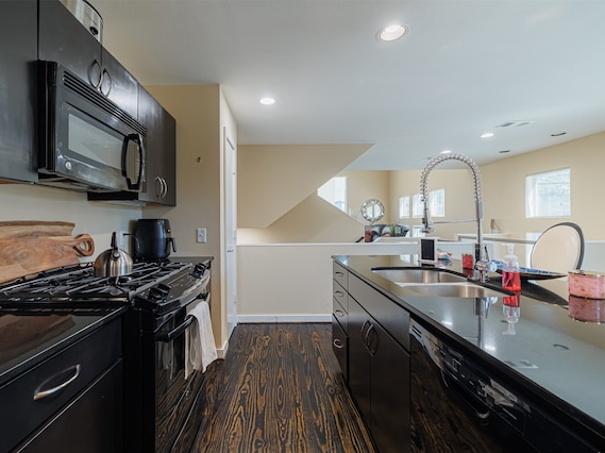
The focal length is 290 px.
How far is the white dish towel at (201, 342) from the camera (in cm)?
143.6
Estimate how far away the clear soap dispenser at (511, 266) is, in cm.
122.7
